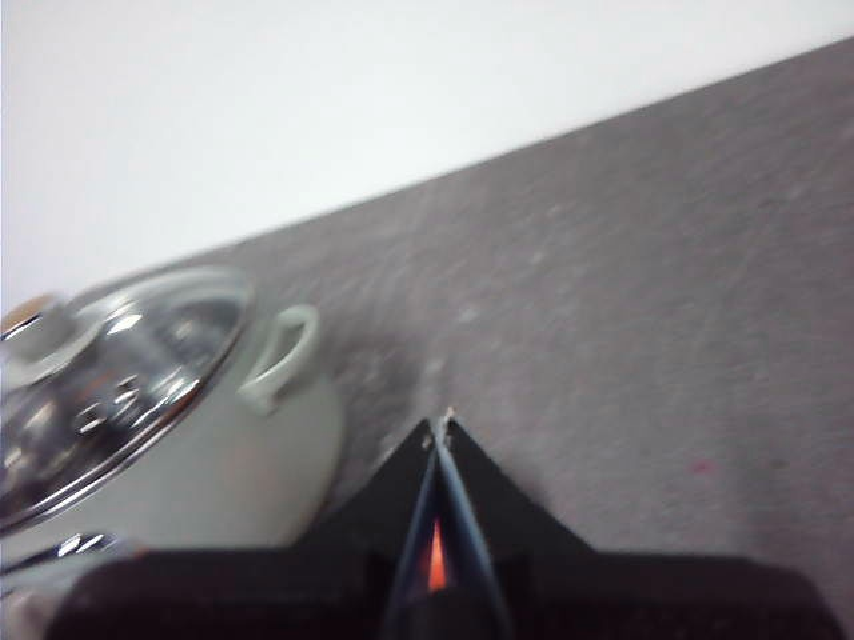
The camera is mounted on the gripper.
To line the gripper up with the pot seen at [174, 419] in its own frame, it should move 134 mm to the left and 87 mm down.
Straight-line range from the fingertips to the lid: 429 mm.
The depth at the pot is 308 mm.
